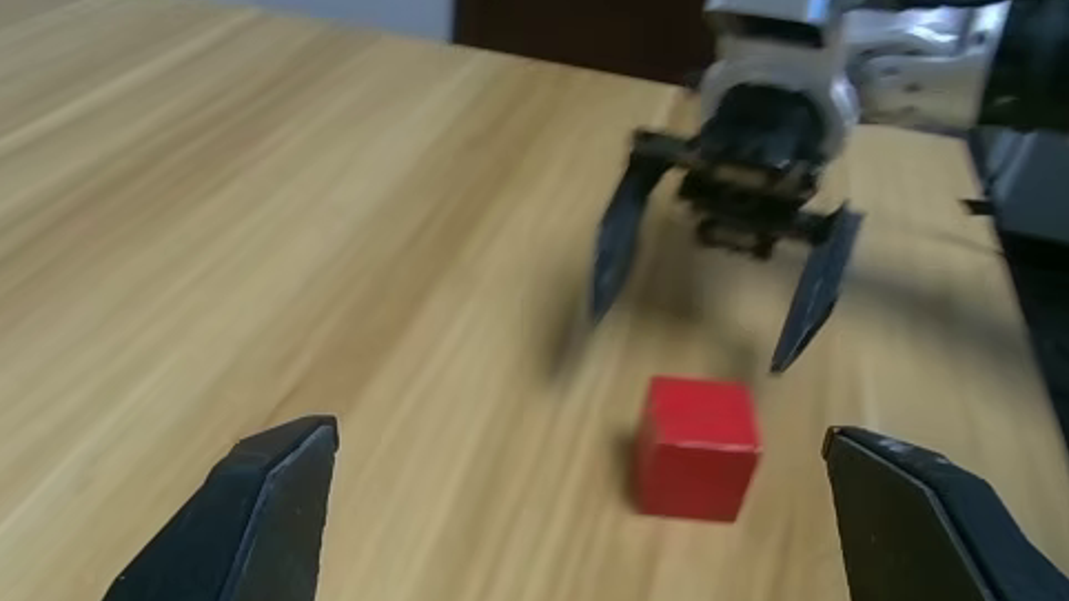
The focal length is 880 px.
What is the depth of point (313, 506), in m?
0.111
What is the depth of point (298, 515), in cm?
10.5
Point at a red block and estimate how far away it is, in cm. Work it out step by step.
Location: (697, 435)
Edges: (690, 518), (705, 382)
Span in pixels = √((705 − 690)² + (518 − 382)²) = 137 px
Real span ≈ 5.4 cm
Distance = focal length × real span ÷ span in pixels = 880 × 5.4 ÷ 137 = 34.7 cm
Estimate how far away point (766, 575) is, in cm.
32.9
